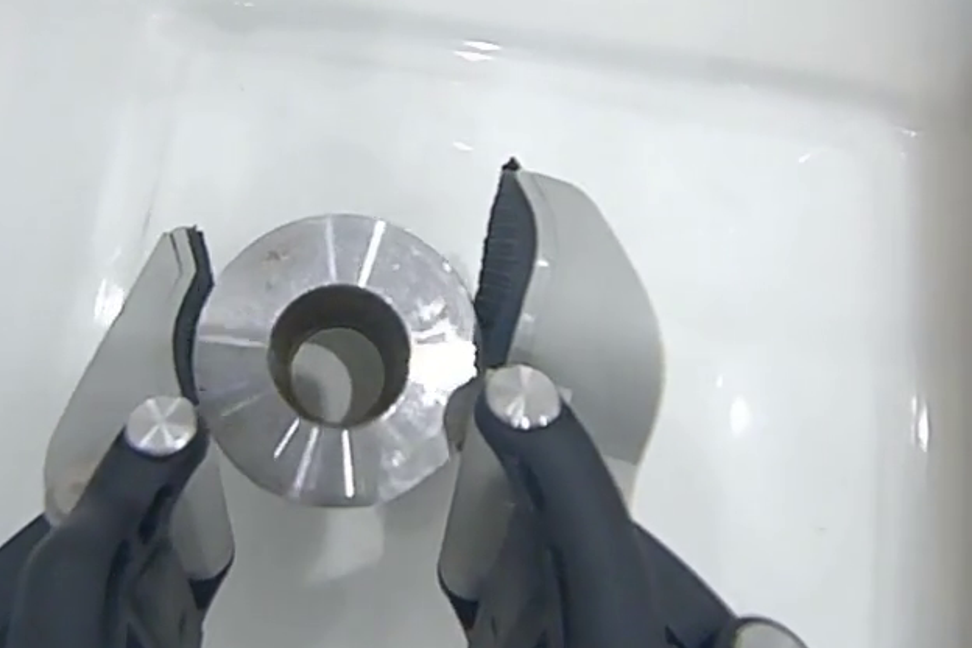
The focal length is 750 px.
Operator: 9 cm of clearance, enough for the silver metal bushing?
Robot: yep
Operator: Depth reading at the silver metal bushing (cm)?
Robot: 9.7 cm
